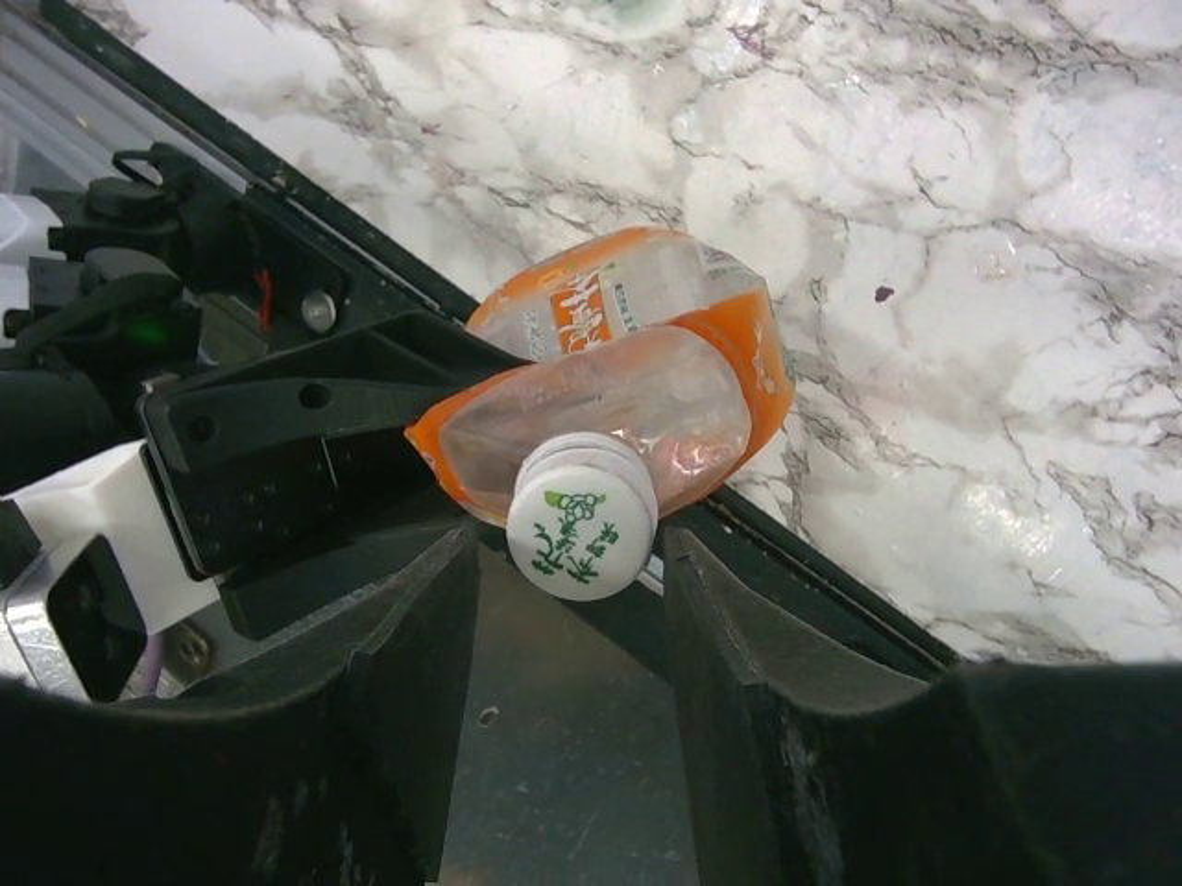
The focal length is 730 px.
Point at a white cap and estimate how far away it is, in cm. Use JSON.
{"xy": [580, 526], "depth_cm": 14.1}
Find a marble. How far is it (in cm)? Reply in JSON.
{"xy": [946, 176], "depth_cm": 35.2}
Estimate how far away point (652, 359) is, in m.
0.18
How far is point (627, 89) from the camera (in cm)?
40.1
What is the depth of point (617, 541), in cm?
14.1
